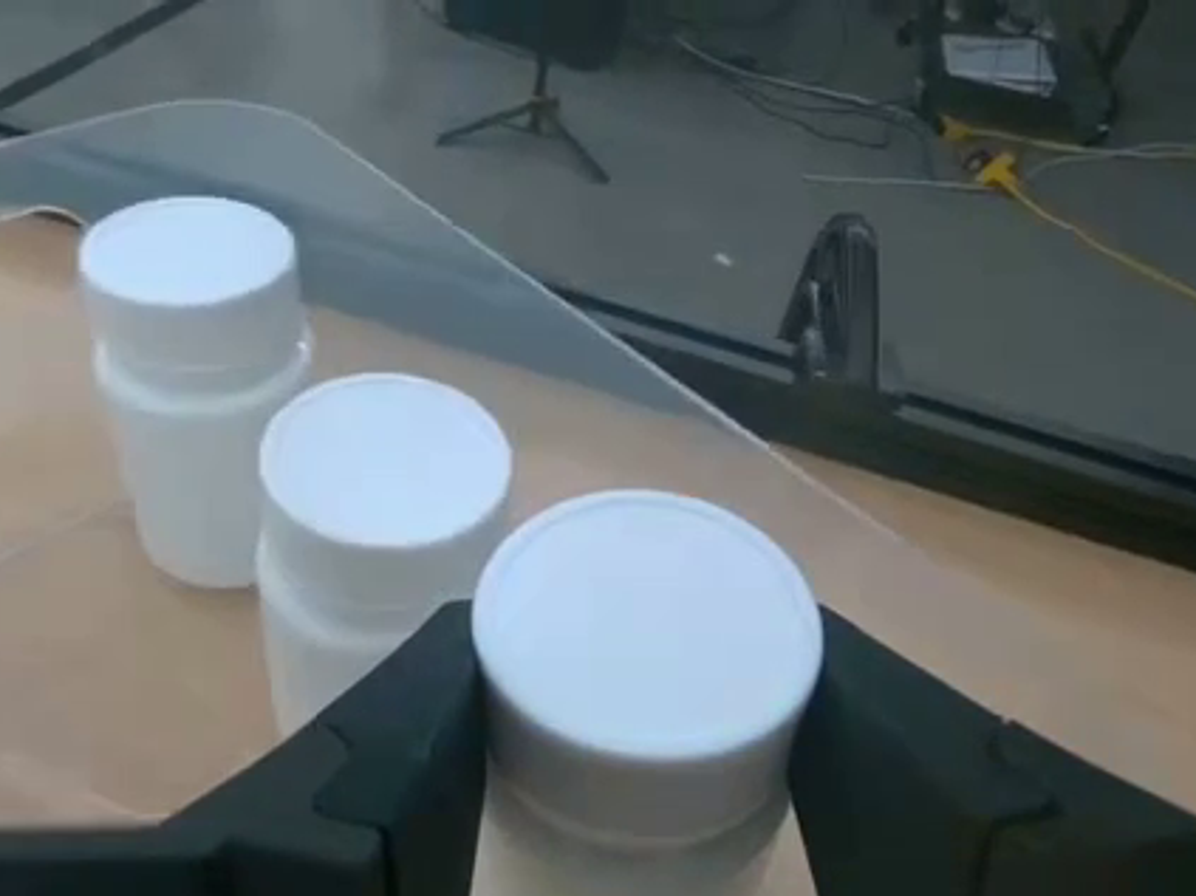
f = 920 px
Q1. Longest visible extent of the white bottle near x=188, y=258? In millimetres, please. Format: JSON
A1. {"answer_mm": 80}

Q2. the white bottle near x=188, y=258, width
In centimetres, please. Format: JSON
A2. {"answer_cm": 3.5}

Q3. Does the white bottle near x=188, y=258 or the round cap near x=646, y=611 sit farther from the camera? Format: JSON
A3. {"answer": "white bottle"}

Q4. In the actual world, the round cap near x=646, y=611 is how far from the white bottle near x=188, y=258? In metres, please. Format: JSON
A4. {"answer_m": 0.107}

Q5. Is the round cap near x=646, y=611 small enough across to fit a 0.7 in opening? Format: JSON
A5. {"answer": false}

